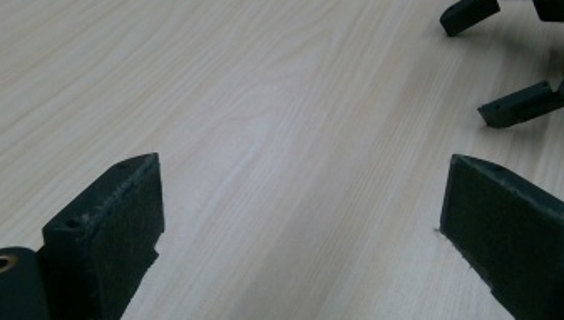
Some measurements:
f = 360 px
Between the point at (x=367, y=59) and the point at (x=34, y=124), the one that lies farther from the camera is the point at (x=367, y=59).
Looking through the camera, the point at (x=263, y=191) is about 21.8 centimeters away.
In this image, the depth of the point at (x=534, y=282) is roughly 7.0 centimeters.
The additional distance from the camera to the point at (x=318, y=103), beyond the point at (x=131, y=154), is 3.4 centimeters.
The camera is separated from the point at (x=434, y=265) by 20.2 centimeters.
